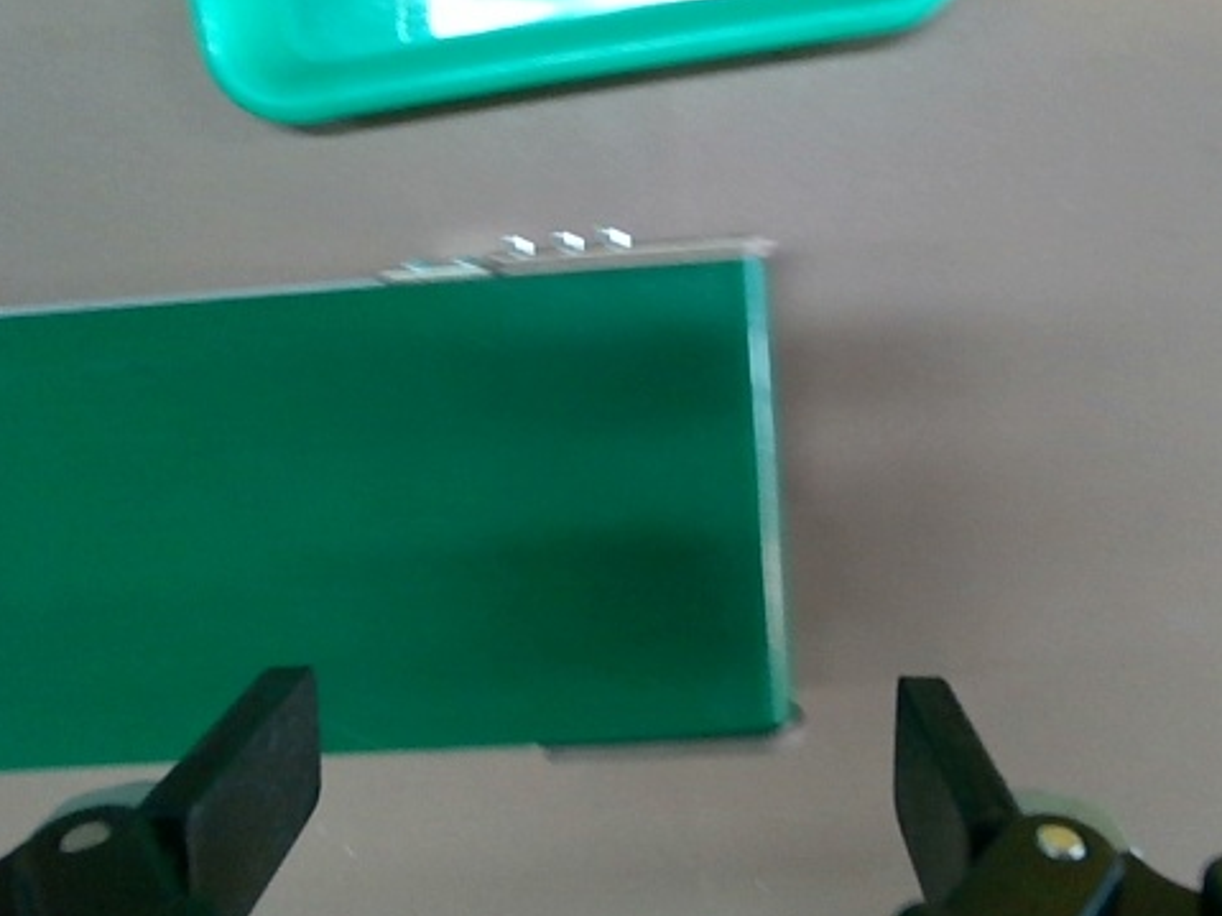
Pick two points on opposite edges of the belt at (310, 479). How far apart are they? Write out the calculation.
True size ≈ 14.7 cm
Edge pixels: (298, 288), (328, 749)
Size in the image = √((328 - 298)² + (749 - 288)²) = 462 px
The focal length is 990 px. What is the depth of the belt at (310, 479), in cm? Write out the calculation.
Distance from the camera = focal length × true size / size in the image = 990 × 14.7 / 462 = 31.5 cm
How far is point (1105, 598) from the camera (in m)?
0.37
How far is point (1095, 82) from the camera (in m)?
0.34
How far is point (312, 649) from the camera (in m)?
0.31
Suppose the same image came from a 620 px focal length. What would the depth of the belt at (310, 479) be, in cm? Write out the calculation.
Distance from the camera = focal length × true size / size in the image = 620 × 14.7 / 462 = 19.7 cm
